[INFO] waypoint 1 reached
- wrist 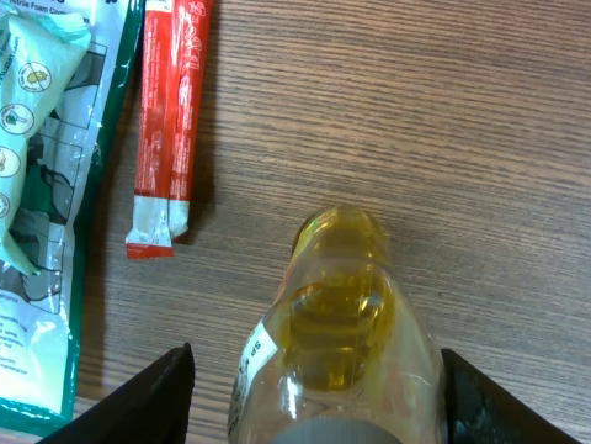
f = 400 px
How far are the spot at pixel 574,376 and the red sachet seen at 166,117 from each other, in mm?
242
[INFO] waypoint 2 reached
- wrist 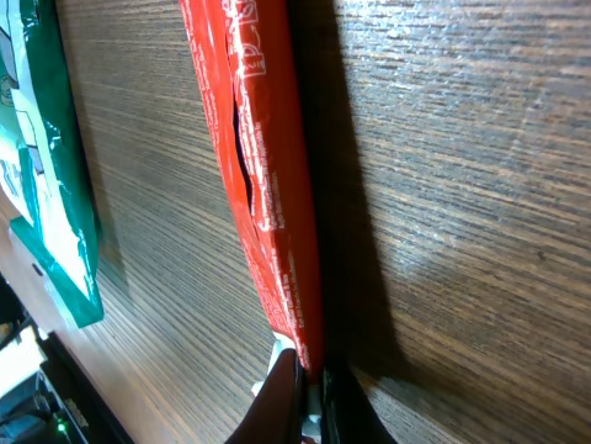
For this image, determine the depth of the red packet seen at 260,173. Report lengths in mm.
74
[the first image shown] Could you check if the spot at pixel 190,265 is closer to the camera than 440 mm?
yes
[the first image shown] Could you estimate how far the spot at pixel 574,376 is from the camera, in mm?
200
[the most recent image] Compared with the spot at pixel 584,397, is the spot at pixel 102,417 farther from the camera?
yes
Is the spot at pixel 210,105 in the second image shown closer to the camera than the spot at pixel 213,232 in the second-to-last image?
yes
